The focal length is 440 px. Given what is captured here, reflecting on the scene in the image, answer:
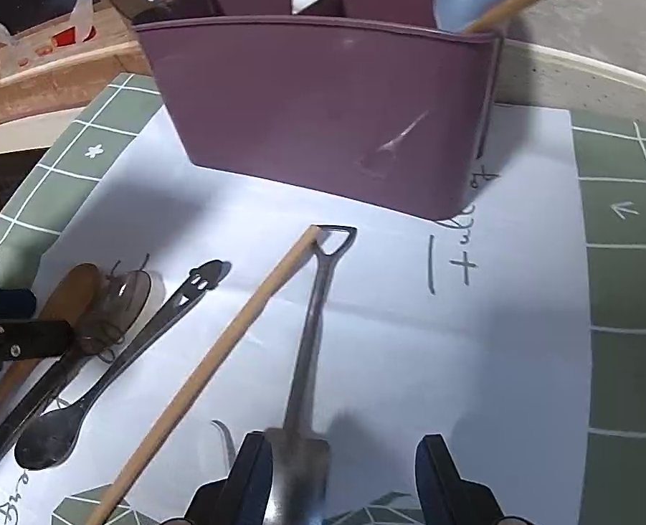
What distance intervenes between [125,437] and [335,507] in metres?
0.095

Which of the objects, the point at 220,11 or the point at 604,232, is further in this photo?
the point at 220,11

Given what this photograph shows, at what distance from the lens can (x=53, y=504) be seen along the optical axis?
0.146 metres

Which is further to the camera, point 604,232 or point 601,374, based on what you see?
point 604,232

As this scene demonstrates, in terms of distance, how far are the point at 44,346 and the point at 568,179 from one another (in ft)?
0.946

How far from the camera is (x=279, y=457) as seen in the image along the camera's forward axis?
0.150 meters

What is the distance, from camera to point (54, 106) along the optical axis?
38.7 cm

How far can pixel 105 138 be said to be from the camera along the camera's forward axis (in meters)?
0.298

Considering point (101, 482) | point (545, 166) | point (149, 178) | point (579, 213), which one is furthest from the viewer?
point (149, 178)

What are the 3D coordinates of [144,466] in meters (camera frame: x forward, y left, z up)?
(0.156, 0.074, -0.080)

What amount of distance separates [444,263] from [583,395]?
0.088m

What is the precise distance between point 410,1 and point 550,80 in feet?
0.373

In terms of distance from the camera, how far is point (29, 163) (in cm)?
32.2

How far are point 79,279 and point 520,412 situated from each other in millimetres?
225

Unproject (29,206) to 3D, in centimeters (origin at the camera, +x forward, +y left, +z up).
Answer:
(26.0, 20.5, 4.8)

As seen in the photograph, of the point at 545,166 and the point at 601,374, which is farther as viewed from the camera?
the point at 545,166

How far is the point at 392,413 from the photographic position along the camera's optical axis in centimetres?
16.0

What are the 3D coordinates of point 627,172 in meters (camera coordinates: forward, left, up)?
(0.211, -0.176, 0.060)

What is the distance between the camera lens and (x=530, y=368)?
163 millimetres

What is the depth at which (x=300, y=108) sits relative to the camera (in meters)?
0.203

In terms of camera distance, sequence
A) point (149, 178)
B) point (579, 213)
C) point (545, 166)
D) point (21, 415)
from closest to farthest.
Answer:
point (21, 415), point (579, 213), point (545, 166), point (149, 178)

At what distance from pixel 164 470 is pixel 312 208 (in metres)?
0.150

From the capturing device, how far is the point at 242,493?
81mm
